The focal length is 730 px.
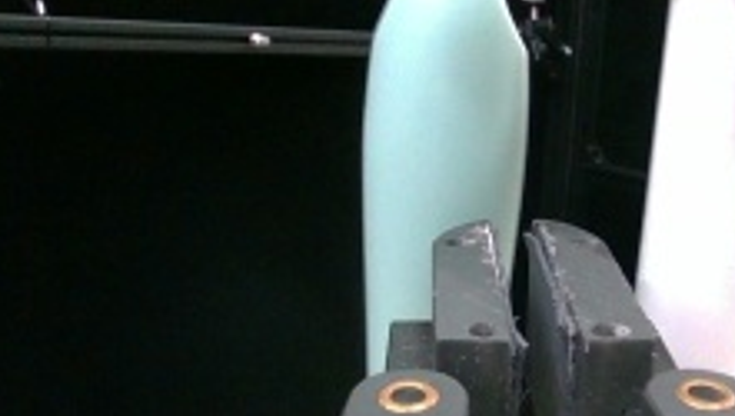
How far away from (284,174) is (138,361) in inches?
14.62

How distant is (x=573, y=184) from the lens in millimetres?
1438

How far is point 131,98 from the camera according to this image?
42.67 inches

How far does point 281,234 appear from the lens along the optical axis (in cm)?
124.4

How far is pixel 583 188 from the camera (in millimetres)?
1454

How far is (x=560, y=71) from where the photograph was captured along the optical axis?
54.61 inches

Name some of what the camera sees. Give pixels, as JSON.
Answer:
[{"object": "teal handle", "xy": [440, 78]}]

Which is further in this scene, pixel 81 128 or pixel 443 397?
pixel 81 128

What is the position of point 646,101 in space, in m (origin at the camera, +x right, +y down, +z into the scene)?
(0.543, -0.208, 1.361)

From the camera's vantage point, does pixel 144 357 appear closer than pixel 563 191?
Yes

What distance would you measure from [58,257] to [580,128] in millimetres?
948

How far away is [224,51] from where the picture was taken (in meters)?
1.07

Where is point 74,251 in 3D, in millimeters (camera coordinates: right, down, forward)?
(-411, 65, 1097)

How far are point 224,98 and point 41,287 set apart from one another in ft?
1.23

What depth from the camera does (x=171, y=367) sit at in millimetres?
1201

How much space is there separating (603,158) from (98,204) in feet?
3.07

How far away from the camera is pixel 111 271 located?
1.12 metres
